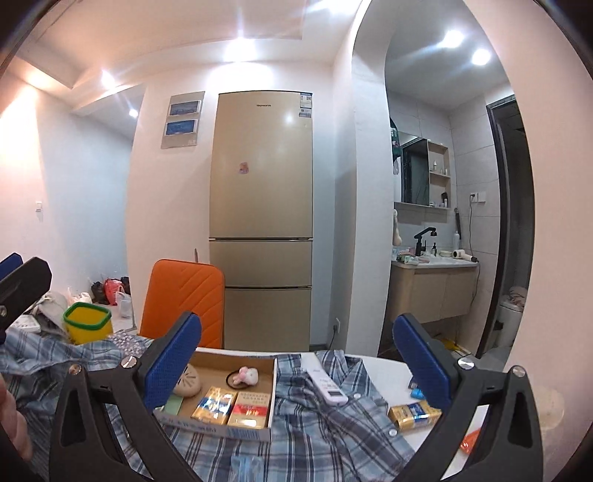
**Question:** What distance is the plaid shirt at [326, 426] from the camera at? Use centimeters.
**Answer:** 27.0 centimeters

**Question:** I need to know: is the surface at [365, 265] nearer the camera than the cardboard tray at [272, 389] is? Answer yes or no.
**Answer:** no

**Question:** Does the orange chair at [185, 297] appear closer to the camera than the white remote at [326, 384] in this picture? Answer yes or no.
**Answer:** no

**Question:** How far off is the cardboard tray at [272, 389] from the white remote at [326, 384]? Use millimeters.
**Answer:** 104 millimeters

